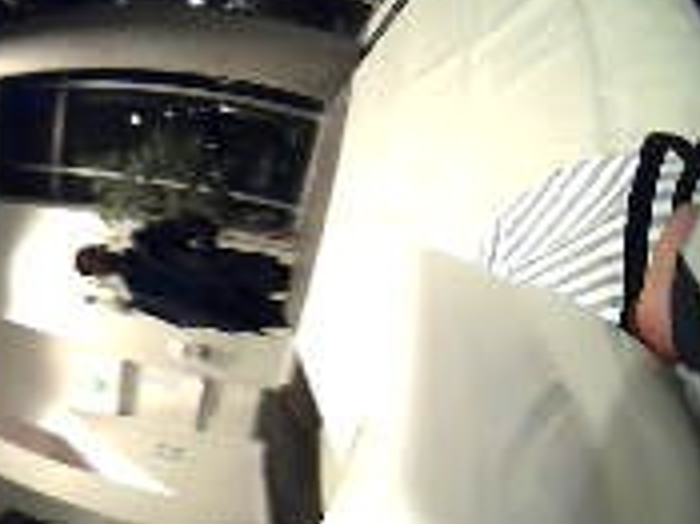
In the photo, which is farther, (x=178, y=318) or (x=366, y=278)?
(x=178, y=318)

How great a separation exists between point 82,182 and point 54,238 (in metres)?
0.681

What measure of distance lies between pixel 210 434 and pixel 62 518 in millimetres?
2034

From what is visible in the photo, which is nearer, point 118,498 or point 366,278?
point 366,278

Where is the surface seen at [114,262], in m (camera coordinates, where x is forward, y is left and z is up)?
(1.207, 1.121, 0.027)

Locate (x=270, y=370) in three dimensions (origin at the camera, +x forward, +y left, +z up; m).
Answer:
(3.173, 0.833, -1.183)

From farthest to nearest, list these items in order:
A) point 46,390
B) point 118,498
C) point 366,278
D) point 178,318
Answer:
point 46,390, point 118,498, point 178,318, point 366,278

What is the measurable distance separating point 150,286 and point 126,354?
2.088 meters

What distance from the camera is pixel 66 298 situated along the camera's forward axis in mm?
2299

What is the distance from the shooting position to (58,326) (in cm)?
227.0

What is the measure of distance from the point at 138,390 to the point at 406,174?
381.4 centimetres

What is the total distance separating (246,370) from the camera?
307.8cm

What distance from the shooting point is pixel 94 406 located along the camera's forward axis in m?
2.612

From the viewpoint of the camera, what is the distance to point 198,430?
3145 millimetres

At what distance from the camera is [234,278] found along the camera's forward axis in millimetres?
1407

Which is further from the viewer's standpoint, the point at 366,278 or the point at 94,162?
the point at 94,162

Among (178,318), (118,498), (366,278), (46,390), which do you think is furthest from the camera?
(46,390)

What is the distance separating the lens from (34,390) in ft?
7.586

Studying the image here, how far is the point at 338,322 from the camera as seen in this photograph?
2.223ft

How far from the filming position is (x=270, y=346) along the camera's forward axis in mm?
3144

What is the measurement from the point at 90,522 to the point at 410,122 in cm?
364.3

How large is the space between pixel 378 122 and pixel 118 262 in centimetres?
131.9

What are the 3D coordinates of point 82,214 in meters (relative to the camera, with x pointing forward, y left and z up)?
(2.337, 2.622, 0.584)
